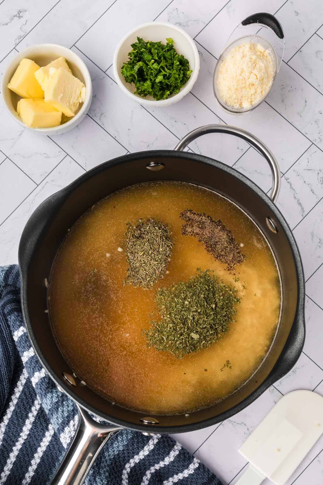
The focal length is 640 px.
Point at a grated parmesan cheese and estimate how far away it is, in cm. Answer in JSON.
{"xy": [245, 75], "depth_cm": 62.3}
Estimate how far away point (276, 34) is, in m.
0.640
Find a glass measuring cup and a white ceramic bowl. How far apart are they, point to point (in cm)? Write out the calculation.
Glass measuring cup: pixel (256, 35), depth ≈ 63.9 cm
White ceramic bowl: pixel (156, 36), depth ≈ 64.3 cm
Difference across the image ≈ 10.0 cm
Depth difference = 64.3 - 63.9 = 0.4 cm
Straight-line distance = √(difference across the image² + depth difference²) = √(10.0² + 0.4²) = 10.0 cm
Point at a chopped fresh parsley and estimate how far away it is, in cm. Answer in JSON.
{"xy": [156, 69], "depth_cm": 62.5}
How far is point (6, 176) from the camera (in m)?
0.659
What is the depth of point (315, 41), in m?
0.657
